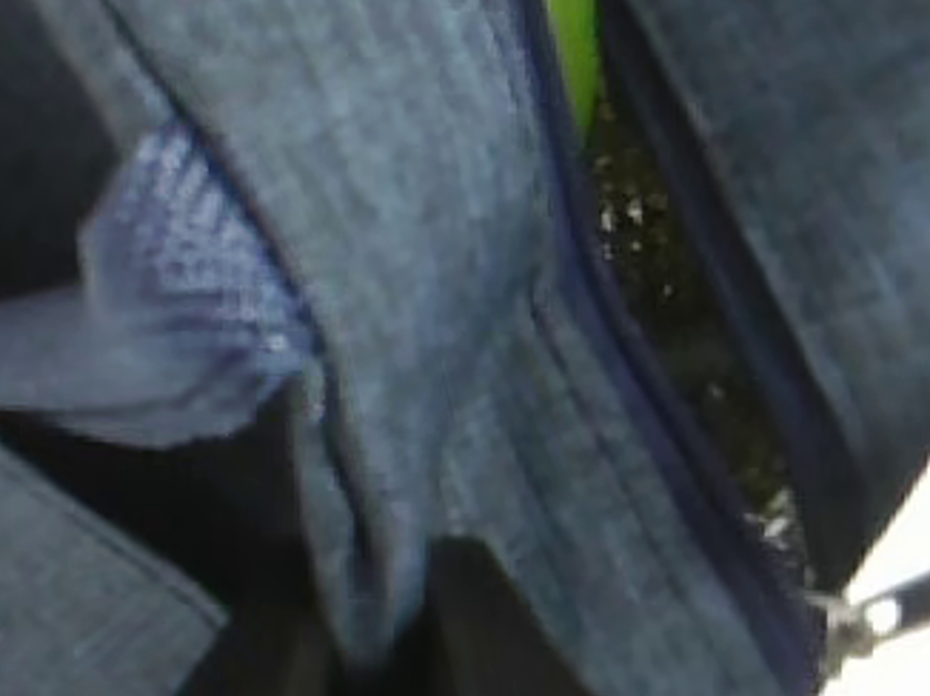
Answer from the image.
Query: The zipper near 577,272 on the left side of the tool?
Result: No
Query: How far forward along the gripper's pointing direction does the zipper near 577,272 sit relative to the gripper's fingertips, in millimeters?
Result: 7 mm
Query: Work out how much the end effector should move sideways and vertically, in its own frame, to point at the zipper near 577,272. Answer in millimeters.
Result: Right 17 mm, up 28 mm
